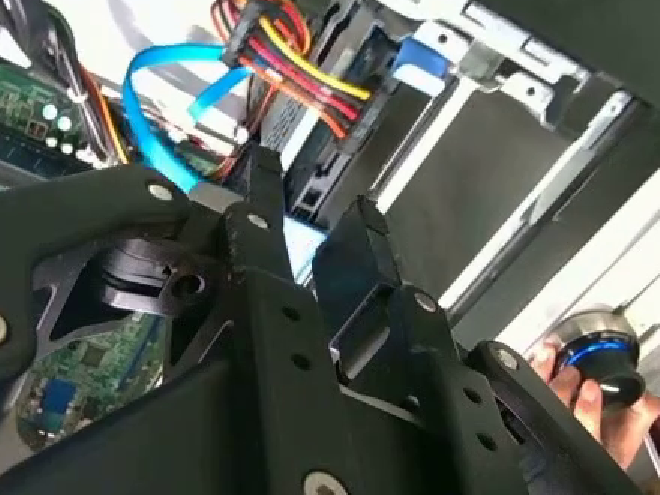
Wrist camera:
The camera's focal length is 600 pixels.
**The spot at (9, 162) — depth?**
That's 31.1 centimeters.

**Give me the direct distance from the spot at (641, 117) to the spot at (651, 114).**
Roughly 0.3 centimeters in a straight line.

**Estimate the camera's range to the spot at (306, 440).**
6.9 centimeters.

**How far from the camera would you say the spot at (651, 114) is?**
The camera is 19.3 centimeters from the spot at (651, 114).

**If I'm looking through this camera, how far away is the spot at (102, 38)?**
Close to 32.1 centimeters.

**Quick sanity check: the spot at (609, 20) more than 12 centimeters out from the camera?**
Yes.

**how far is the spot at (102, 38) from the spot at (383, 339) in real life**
About 27.8 centimeters.

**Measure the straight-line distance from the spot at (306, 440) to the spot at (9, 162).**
Straight line: 30.6 centimeters.

